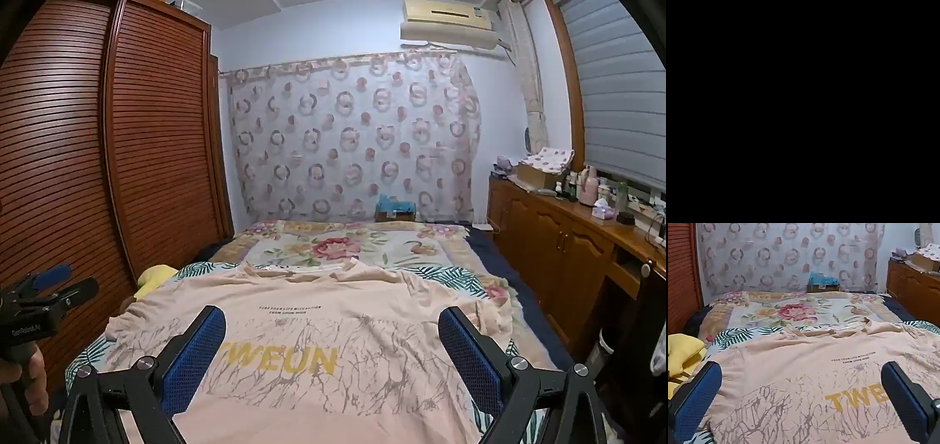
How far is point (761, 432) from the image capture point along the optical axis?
8.97 inches

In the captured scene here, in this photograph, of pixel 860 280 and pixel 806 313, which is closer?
pixel 806 313

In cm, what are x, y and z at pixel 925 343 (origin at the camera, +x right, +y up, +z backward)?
(31.8, -3.4, -43.4)

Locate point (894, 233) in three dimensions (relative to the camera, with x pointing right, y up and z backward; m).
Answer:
(1.141, 1.215, -1.953)

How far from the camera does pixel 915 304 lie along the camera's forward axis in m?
1.743

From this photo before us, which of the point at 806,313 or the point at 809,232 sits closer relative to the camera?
the point at 806,313

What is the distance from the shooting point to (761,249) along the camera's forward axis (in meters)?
1.937

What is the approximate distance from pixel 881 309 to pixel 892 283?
1.064 metres

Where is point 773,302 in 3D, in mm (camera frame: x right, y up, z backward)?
(-226, 228, -1391)

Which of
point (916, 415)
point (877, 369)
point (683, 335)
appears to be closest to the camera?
point (916, 415)

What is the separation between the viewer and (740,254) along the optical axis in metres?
1.928

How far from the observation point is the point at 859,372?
352 millimetres

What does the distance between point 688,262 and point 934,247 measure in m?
2.335

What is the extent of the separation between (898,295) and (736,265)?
6.314 feet

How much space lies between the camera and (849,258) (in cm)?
206.3

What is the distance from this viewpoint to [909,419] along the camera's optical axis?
0.074m

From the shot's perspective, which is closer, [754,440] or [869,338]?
[754,440]

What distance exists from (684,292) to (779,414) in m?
1.066

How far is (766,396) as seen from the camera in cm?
28.9

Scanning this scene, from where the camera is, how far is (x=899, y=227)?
1917 millimetres

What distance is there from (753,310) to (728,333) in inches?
31.46

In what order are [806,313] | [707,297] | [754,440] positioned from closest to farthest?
[754,440] < [806,313] < [707,297]
